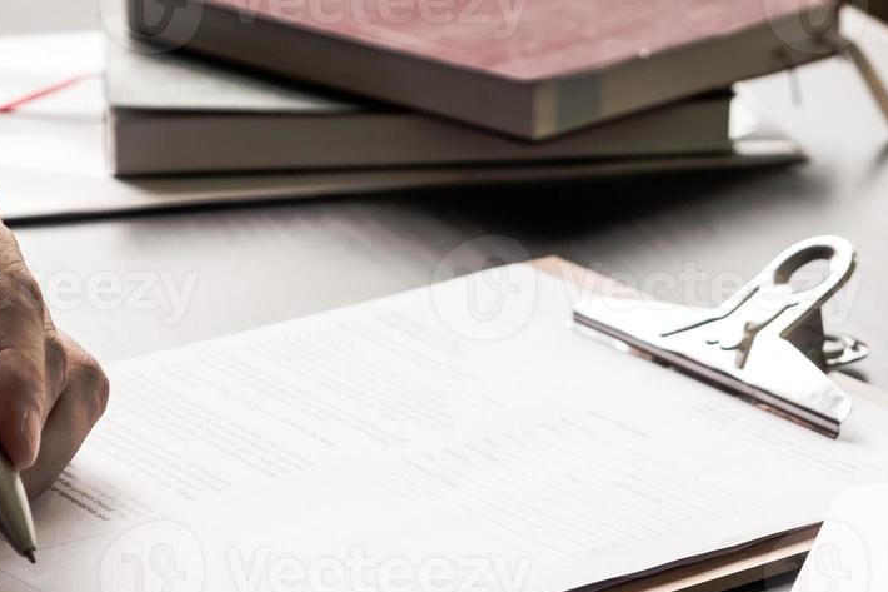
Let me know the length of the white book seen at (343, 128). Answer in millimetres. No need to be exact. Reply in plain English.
It measures roughly 230 mm.

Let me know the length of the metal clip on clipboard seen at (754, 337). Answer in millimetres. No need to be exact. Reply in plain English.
It measures roughly 89 mm.

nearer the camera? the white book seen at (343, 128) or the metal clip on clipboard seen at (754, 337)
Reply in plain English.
The closer one is the metal clip on clipboard.

